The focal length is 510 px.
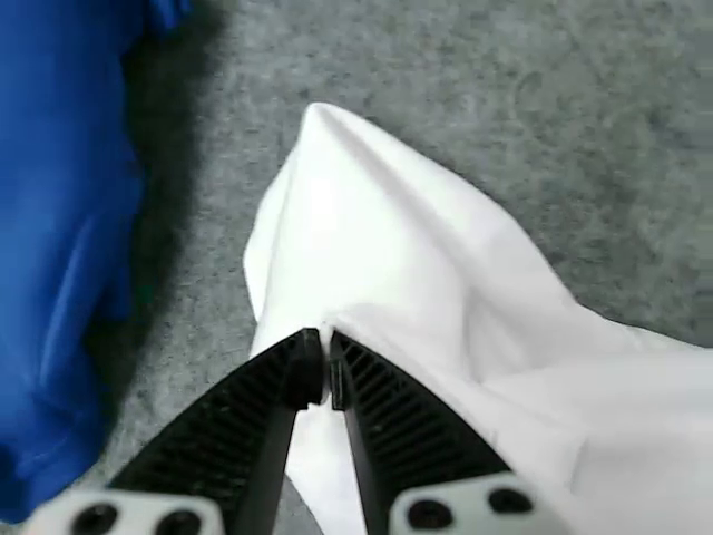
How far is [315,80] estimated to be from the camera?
167 millimetres

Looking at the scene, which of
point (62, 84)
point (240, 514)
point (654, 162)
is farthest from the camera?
point (654, 162)

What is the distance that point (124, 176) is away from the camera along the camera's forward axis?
143mm

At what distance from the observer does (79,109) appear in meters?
0.128

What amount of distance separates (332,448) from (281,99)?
0.109 metres

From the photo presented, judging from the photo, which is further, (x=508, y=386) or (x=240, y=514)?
(x=508, y=386)

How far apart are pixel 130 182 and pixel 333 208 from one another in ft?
0.197

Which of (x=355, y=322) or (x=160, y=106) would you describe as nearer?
(x=355, y=322)

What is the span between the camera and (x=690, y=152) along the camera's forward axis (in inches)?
6.31

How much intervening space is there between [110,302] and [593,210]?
15.2 centimetres

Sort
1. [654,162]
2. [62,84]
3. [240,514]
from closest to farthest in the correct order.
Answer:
[240,514] → [62,84] → [654,162]

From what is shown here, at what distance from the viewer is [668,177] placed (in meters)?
0.160

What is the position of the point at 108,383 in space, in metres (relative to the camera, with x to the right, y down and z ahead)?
(-0.077, 0.040, 0.166)

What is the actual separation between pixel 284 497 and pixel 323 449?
40 mm

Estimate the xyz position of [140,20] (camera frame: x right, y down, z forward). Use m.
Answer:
(-0.061, -0.072, 0.153)

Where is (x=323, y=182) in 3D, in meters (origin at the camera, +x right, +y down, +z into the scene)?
(-0.005, -0.021, 0.135)

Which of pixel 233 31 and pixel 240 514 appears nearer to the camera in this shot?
pixel 240 514

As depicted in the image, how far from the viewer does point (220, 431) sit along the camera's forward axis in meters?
0.091

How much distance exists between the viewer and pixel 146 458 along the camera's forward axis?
0.084 m

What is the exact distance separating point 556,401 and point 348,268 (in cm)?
6.2

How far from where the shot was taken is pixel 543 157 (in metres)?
0.162

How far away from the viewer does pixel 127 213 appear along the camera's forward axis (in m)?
0.144

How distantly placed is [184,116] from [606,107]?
5.37 inches
